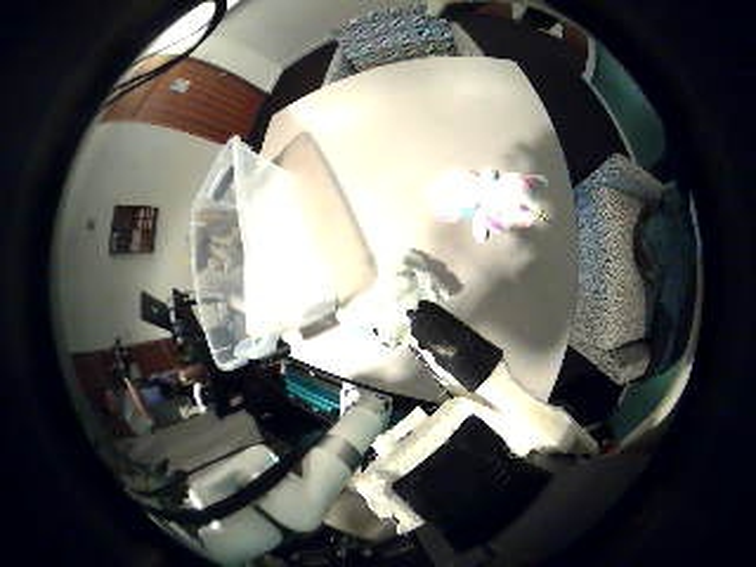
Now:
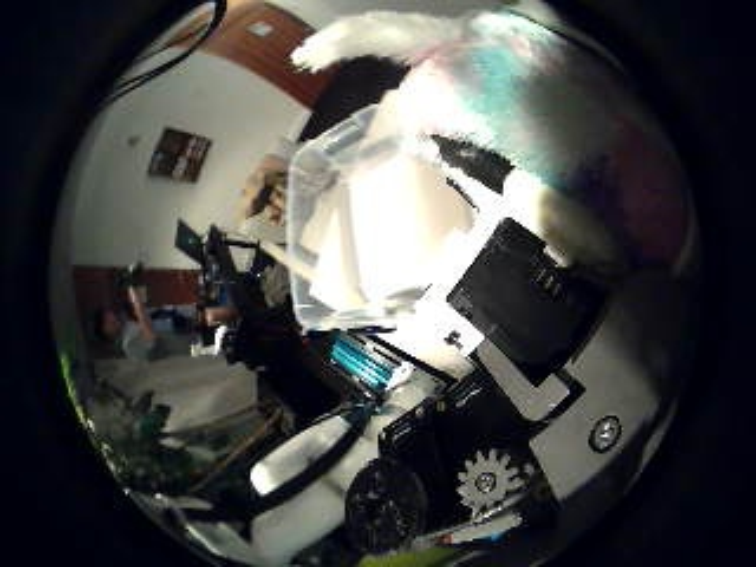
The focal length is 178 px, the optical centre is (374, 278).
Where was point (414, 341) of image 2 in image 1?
[338, 357]
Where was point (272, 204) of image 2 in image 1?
[213, 256]
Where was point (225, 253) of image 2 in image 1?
[189, 314]
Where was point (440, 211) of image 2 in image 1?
[320, 214]
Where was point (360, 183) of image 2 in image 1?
[256, 214]
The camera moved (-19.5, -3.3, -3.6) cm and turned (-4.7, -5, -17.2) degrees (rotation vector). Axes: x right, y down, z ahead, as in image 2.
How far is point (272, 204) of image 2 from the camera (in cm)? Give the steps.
In image 1: (213, 256)
Lens distortion: too large to triangulate
Estimated depth ≈ 89.5 cm
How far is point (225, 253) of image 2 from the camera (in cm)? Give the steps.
In image 1: (189, 314)
Lens distortion: too large to triangulate
Estimated depth ≈ 100.4 cm
